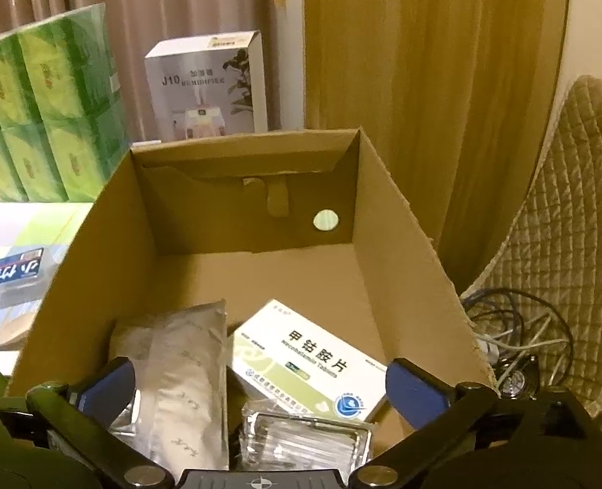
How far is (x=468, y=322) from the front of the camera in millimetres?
165

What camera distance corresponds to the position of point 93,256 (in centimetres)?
24.4

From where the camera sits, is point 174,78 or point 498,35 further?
point 498,35

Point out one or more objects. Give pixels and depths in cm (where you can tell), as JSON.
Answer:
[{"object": "silver pouch", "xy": [182, 377], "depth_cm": 22.9}, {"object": "white medicine box", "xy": [304, 361], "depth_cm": 27.2}, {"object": "clear plastic pack", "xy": [304, 441]}]

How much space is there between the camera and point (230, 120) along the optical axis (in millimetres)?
482

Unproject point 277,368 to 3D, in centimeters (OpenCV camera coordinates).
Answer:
(-1.6, 8.6, 26.8)

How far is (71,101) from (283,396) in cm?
40.2

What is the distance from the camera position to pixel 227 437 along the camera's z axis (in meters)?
0.219

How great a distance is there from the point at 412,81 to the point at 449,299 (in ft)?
1.752

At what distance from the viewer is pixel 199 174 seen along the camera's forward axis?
34.3 cm

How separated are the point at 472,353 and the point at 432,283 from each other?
0.172 feet

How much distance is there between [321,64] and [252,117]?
7.45 inches

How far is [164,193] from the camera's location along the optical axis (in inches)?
13.84

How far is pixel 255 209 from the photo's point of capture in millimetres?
371

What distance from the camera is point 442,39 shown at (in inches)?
22.25

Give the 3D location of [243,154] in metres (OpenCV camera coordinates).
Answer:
(-0.048, -0.078, 0.335)

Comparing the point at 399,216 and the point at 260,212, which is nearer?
the point at 399,216

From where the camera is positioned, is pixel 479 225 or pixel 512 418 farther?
pixel 479 225
